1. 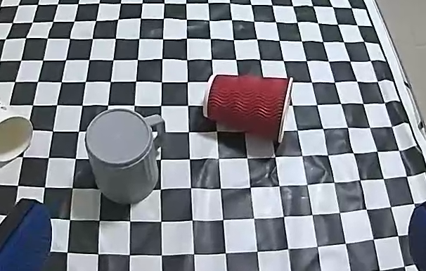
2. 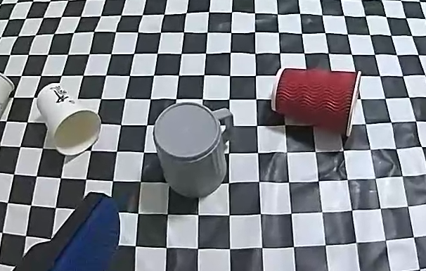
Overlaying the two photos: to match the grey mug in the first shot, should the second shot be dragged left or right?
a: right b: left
b
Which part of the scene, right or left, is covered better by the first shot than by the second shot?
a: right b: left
a
